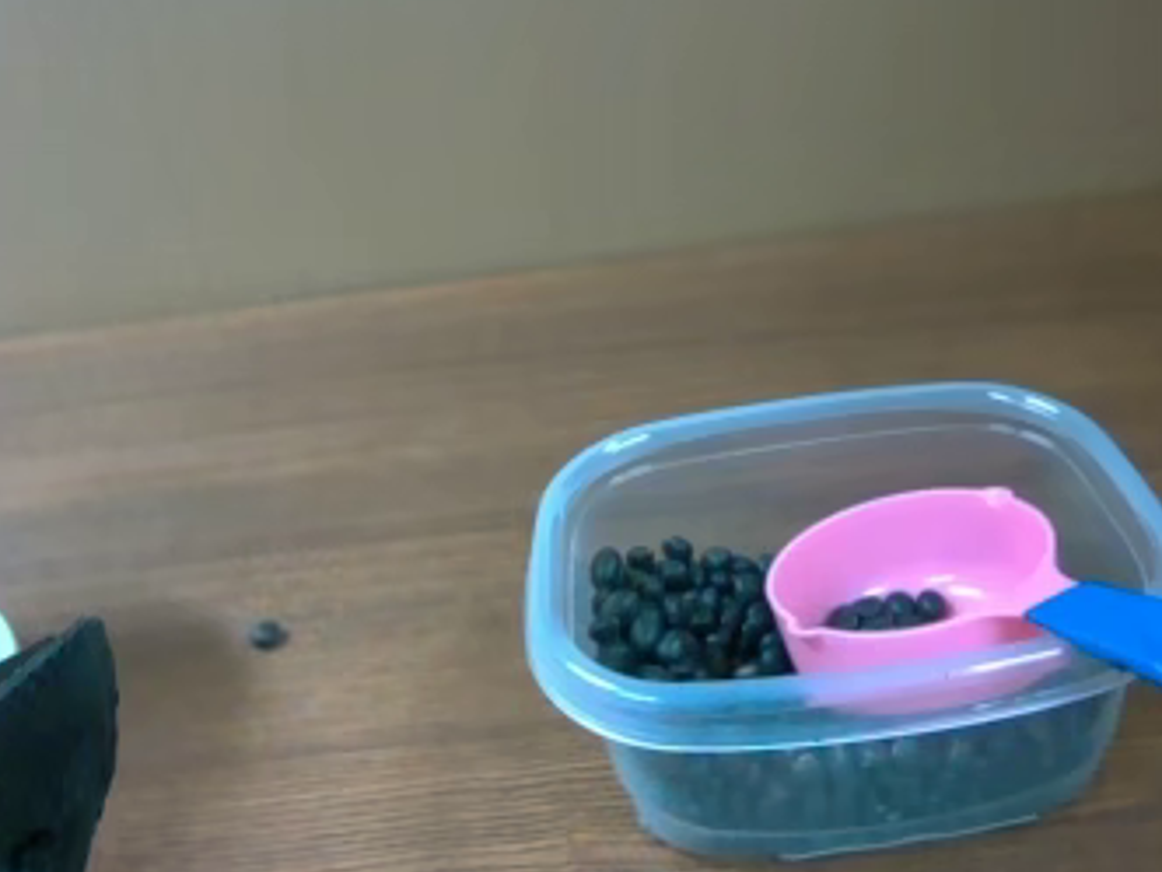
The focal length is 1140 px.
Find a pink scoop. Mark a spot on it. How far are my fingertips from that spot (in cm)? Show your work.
Where the fingertips would meet: pixel (664, 695), depth ≈ 9.5 cm
Pink scoop: pixel (925, 541), depth ≈ 32.0 cm
Forward = object depth - fingertip depth = 32.0 - 9.5 = 22.5 cm
Right of the fingertips ≈ 7.3 cm
Down from the fingertips ≈ 3.9 cm
Distance = sqrt(forward^2 + right^2 + down^2) = sqrt(22.5^2 + 7.3^2 + 3.9^2) = 24.0 cm
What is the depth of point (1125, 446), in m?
0.426
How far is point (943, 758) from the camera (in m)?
0.258
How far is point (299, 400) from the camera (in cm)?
53.1
